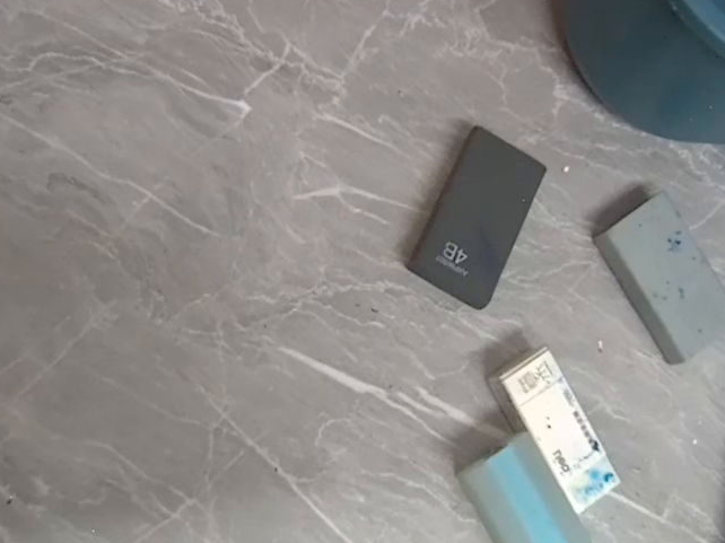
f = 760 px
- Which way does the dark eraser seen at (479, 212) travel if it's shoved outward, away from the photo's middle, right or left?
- right
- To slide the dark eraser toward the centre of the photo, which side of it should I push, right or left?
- right
